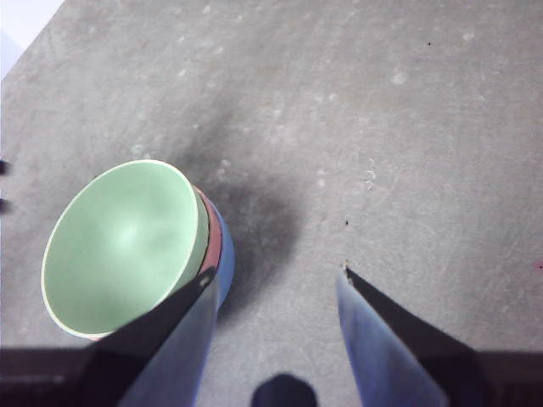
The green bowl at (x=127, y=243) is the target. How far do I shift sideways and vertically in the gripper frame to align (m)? 0.143m to the left; 0.097m down.
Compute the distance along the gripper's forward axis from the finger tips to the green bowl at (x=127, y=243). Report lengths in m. 0.212m.
